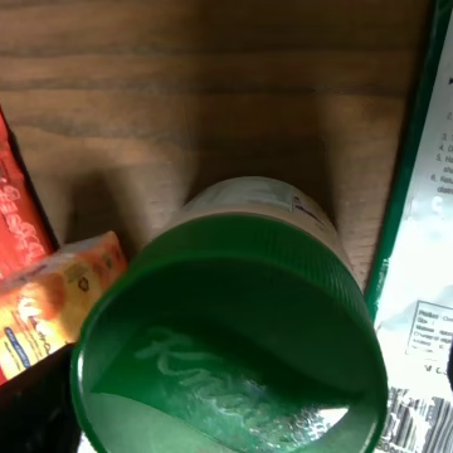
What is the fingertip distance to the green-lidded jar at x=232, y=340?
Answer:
about 0.9 in
